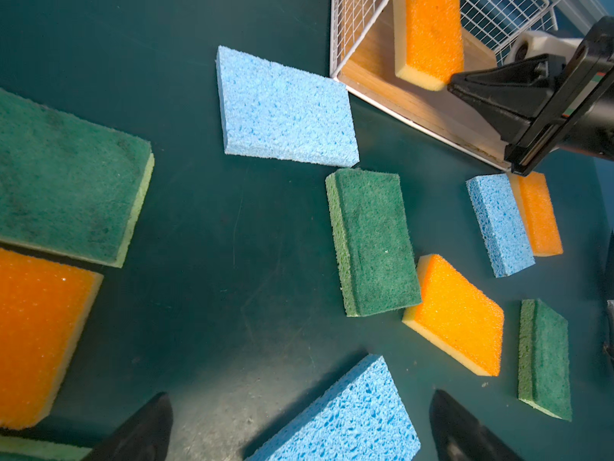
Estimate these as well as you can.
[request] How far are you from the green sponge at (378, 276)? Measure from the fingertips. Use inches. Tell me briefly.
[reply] Roughly 5.1 inches.
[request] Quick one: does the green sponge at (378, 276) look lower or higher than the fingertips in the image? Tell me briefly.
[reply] In the image, the green sponge at (378, 276) appears higher than the fingertips.
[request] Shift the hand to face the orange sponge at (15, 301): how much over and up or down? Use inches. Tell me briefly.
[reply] Shift it 5.1 inches left and 0.5 inches up.
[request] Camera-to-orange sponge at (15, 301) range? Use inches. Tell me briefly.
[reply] About 4.6 inches.
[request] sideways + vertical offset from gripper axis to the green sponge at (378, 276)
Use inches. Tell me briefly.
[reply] You'd move 2.4 inches right and 1.1 inches down.
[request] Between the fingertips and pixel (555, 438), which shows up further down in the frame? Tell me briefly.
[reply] Pixel (555, 438) is further down in the frame.
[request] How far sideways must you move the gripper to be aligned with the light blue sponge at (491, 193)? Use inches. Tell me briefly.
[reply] 9.1 inches right or so.
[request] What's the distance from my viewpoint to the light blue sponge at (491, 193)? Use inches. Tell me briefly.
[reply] Looks like 12.4 inches.
